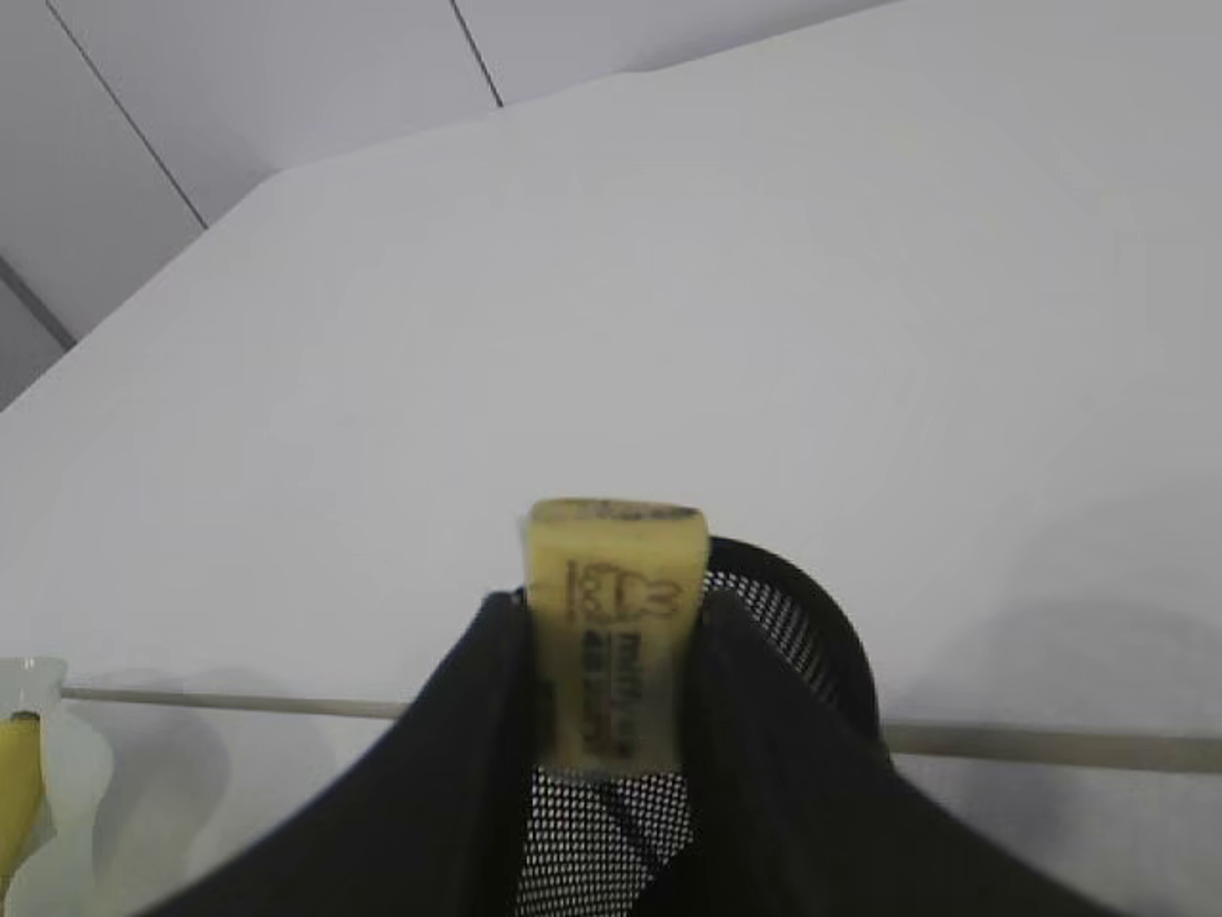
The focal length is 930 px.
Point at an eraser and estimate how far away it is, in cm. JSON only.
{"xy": [615, 619], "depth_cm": 10.6}
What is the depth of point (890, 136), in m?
0.510
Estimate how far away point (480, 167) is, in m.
0.741
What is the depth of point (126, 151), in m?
1.011
